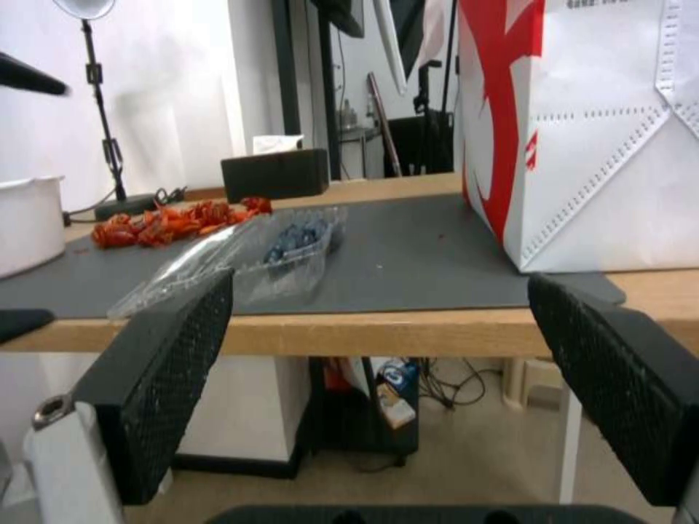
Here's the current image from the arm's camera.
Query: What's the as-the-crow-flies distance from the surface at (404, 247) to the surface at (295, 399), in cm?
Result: About 100.9cm, straight-line.
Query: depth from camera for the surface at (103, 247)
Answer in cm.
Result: About 56.5cm from the camera.
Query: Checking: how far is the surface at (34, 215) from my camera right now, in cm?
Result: That's 49.8cm.
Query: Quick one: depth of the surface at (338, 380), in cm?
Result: I'd estimate 145.3cm.
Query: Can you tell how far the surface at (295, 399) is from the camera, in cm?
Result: I'd estimate 130.2cm.
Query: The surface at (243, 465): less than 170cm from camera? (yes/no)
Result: yes
